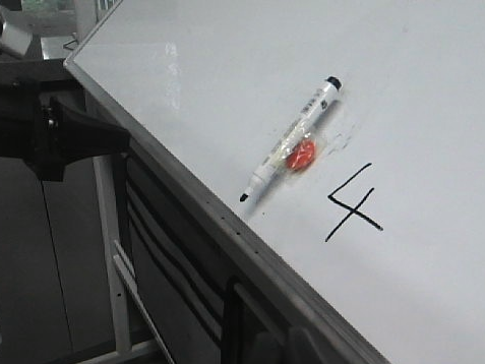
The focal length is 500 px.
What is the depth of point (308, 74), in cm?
47.2
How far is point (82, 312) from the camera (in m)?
1.255
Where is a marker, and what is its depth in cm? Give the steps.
Pixel: (326, 94)
Edges: (240, 200), (338, 80)
Size in pixels = √((338 - 240)² + (200 - 80)²) = 155 px
Physical size ≈ 13.6 cm
Depth = focal length × physical size / size in pixels = 500 × 13.6 / 155 = 43.9 cm
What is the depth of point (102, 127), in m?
0.462
